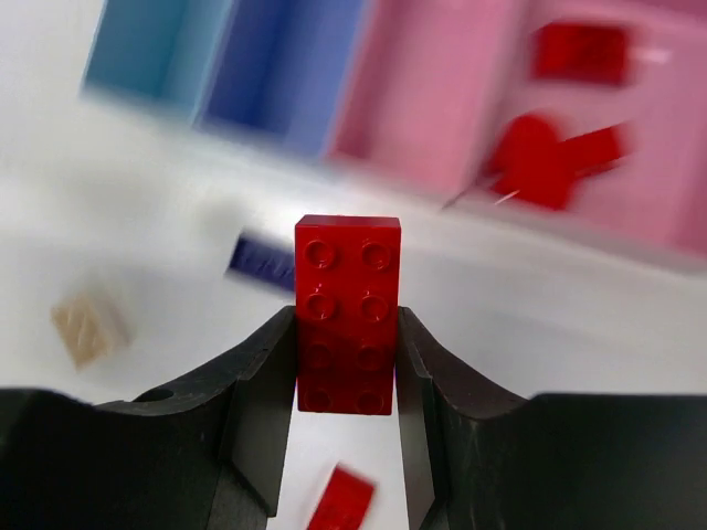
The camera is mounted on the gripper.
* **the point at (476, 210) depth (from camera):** 29.1 cm
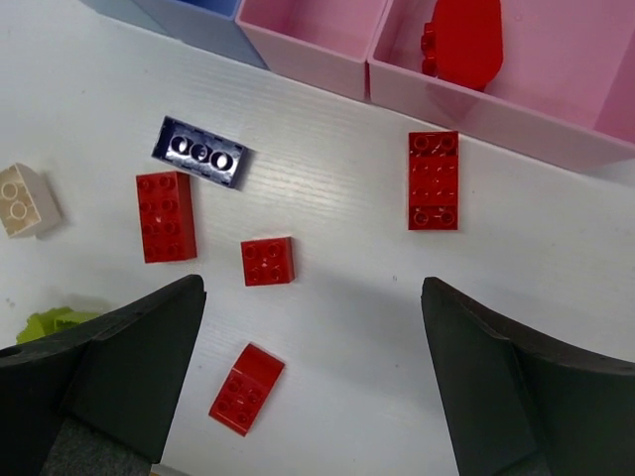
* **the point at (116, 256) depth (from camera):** 29.7 cm
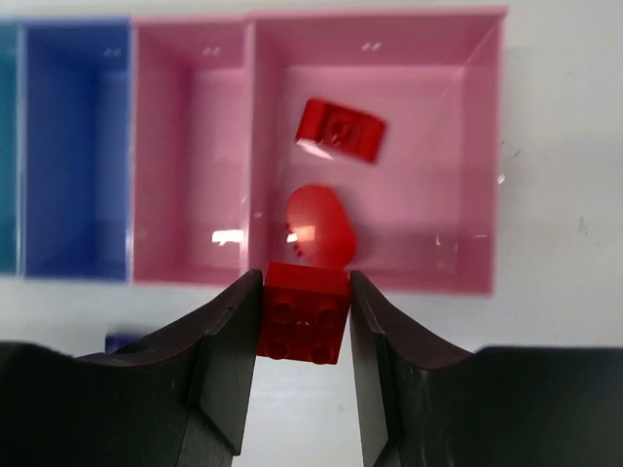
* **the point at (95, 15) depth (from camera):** 30.8 cm
